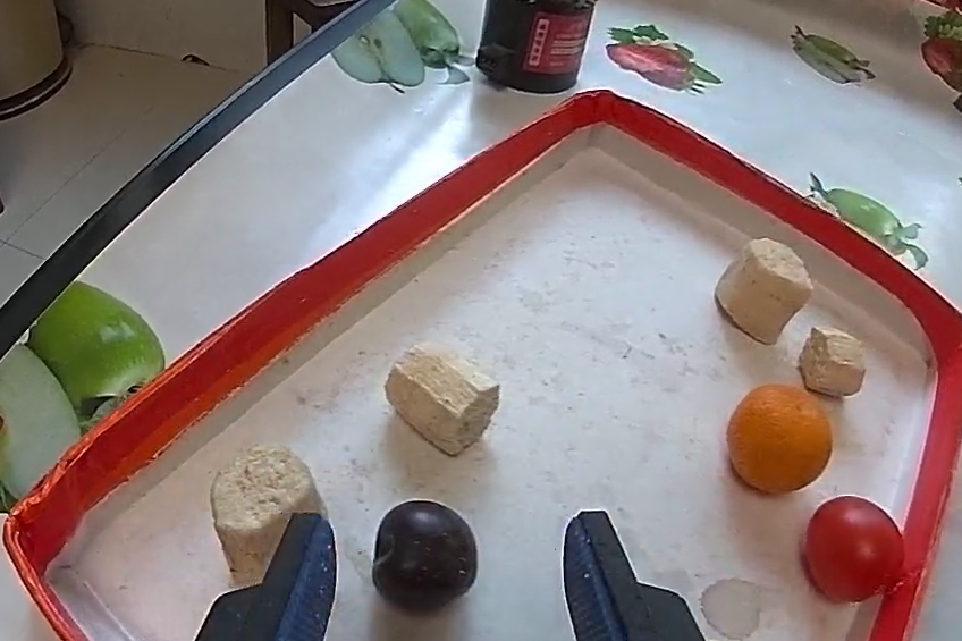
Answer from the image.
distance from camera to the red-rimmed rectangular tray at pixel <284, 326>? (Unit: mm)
The camera is separated from the red-rimmed rectangular tray at pixel <284, 326> by 208 millimetres.
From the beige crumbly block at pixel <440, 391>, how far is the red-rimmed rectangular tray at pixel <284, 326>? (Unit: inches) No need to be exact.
The actual distance between the beige crumbly block at pixel <440, 391> and the red-rimmed rectangular tray at pixel <284, 326> is close to 2 inches.
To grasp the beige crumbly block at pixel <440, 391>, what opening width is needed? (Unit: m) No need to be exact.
The width across the beige crumbly block at pixel <440, 391> works out to 0.03 metres.
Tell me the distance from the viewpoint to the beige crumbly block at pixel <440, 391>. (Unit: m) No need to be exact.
From the lens, the beige crumbly block at pixel <440, 391> is about 0.20 metres away.
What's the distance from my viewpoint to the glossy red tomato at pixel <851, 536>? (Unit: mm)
From the lens, the glossy red tomato at pixel <851, 536> is about 177 millimetres away.
